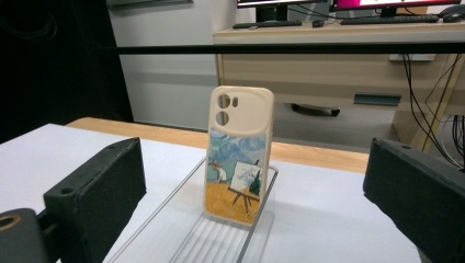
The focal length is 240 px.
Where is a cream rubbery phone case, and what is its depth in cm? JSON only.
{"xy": [241, 104], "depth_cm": 28.3}
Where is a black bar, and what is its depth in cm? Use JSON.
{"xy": [433, 47], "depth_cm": 81.9}
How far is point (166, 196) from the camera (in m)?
0.358
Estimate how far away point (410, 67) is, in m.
1.135
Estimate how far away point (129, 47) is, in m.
1.331
